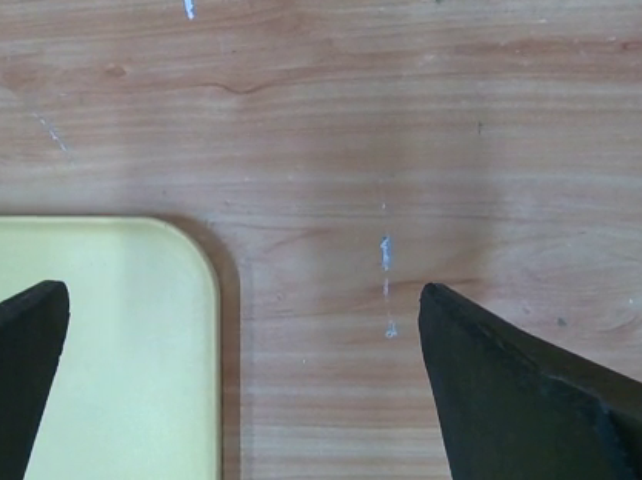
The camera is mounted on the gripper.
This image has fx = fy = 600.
Where does the yellow rectangular tray at 102,273 sit laterally compared with the fingertips, in inches? Use a full sentence. Answer: The sideways correction needed to align the end effector with the yellow rectangular tray at 102,273 is 2.7 inches to the left.
The yellow rectangular tray at 102,273: still ahead of the fingertips after they advance 1.5 inches in the direction they face? Answer: Yep
